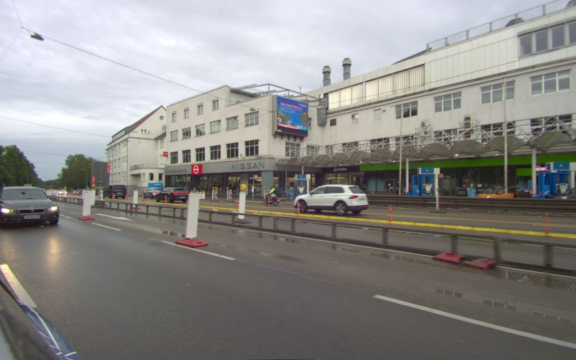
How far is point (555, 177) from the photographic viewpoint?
21.8 meters

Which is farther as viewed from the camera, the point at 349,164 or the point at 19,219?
the point at 349,164

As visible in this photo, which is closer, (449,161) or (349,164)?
(449,161)

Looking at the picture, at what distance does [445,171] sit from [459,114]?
6119 millimetres

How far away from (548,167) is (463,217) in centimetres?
1279

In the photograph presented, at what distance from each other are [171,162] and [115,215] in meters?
44.0

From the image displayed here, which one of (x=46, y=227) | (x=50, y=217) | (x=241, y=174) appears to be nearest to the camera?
(x=46, y=227)

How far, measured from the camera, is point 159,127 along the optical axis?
7572 cm

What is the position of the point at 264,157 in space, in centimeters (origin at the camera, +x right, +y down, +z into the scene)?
(-249, -286, 3999)

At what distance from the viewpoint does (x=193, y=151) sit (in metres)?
51.4

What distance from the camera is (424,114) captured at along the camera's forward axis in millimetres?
35231

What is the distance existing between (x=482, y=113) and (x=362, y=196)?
2392 centimetres

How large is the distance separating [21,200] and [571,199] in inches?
1035

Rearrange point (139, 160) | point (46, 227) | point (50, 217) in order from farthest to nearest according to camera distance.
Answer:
point (139, 160) > point (50, 217) > point (46, 227)

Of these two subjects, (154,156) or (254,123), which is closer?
(254,123)

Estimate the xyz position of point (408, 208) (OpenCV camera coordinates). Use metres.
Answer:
(9.21, 2.09, 21.99)

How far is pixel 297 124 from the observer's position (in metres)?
41.8

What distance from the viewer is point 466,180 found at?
36.3 metres

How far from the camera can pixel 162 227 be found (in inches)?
422

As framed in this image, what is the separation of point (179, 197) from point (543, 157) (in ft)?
108

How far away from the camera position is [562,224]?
1173 cm

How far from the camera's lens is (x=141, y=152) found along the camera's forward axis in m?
73.0

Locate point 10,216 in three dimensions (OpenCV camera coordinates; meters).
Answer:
(-10.06, 1.33, 11.05)
